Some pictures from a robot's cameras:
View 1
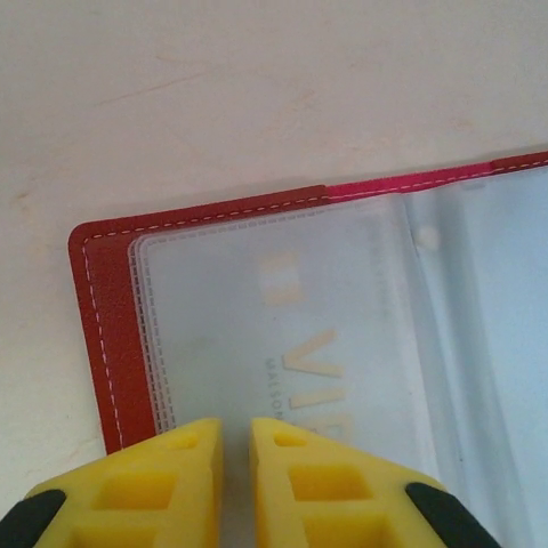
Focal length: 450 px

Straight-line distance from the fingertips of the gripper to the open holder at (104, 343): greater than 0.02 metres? yep
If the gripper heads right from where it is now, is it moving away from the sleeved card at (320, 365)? nope
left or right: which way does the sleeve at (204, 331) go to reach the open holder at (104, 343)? left
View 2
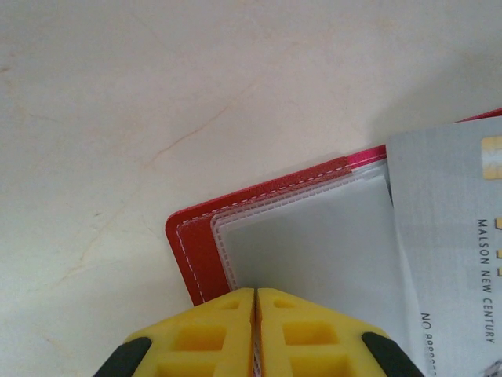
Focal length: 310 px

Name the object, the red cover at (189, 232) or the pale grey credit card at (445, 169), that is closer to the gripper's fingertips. the red cover
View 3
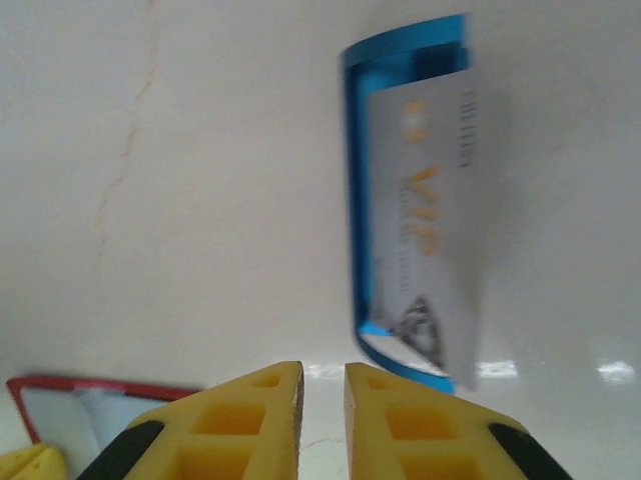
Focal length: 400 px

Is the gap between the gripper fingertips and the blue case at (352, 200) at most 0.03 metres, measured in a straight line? nope
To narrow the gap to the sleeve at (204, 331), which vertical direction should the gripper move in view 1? up
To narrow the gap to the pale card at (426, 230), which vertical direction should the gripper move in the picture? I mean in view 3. up
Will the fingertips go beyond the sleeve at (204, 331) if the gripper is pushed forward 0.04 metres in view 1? yep
